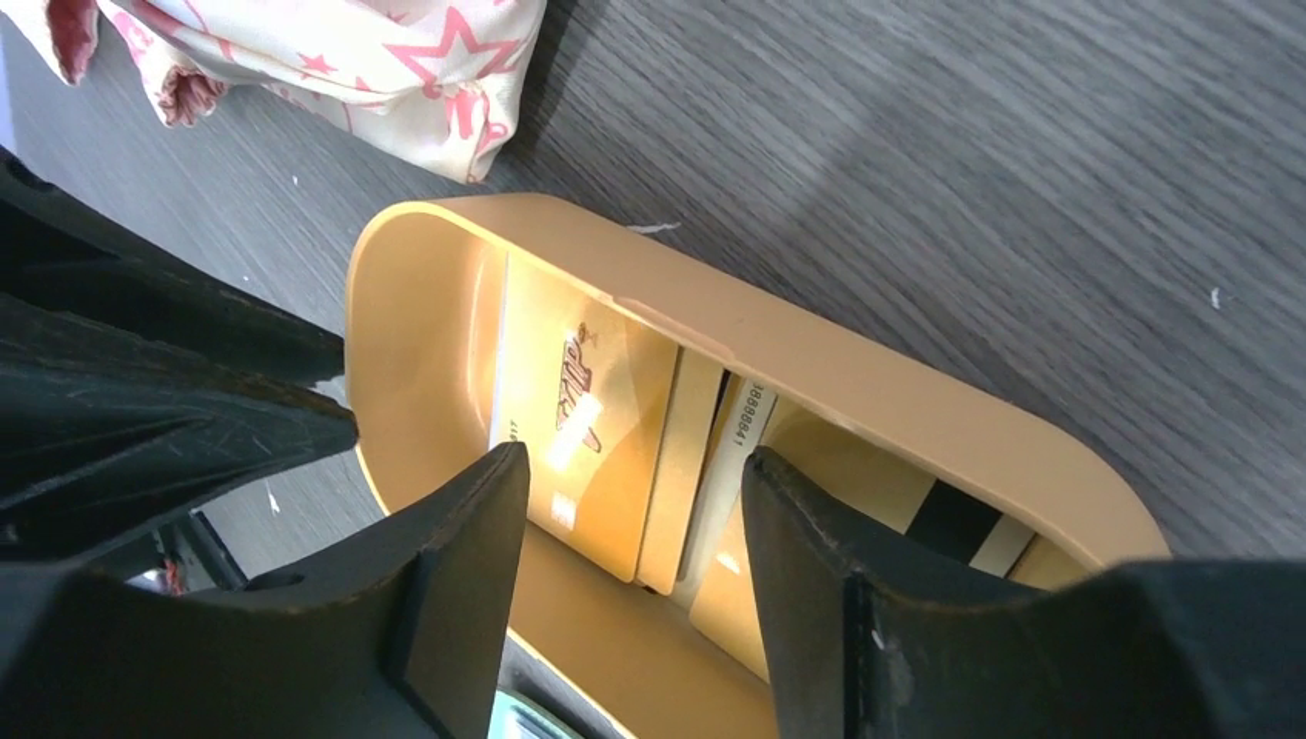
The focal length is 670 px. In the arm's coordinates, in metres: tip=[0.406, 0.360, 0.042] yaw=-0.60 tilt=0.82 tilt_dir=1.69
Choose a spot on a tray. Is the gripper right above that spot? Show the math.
Tray: at (863, 385)
Spot straight below the gripper: (663, 440)
Offset right in the image ~ 0.050 m
Offset up in the image ~ 0.027 m
Image right, in the arm's axes = (cos(yaw), sin(yaw)) = (cos(-0.60), sin(-0.60)) = (0.825, -0.565)
Image up, in the arm's axes = (-sin(yaw), cos(yaw)) = (0.565, 0.825)
Move = offset right * image right + offset up * image up = 0.050 * (0.825, -0.565) + 0.027 * (0.565, 0.825) = (0.057, -0.006) m
New position = tip + move = (0.406, 0.360) + (0.057, -0.006) = (0.463, 0.354) m
Distance to move = sqrt(0.057**2 + (-0.006)**2) = 0.057 m
Lined up (within 0.02 m)? 0.057 >= 0.02, so no
